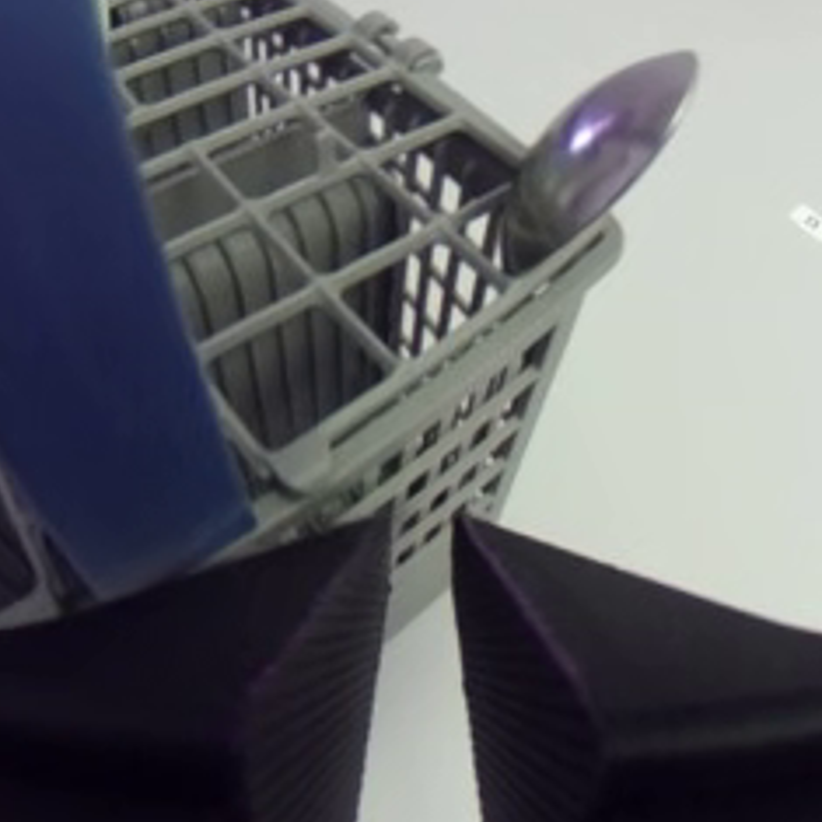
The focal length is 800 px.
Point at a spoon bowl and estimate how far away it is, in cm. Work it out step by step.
Location: (610, 138)
Edge pixels: (561, 113), (630, 182)
Apparent span = sqrt((630 - 561)**2 + (182 - 113)**2) = 98 px
True span ~ 1.7 cm
Distance = focal length * true span / apparent span = 800 * 1.7 / 98 = 13.9 cm
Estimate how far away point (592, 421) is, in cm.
23.2
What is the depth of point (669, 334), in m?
0.26
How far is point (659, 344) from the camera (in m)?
0.25
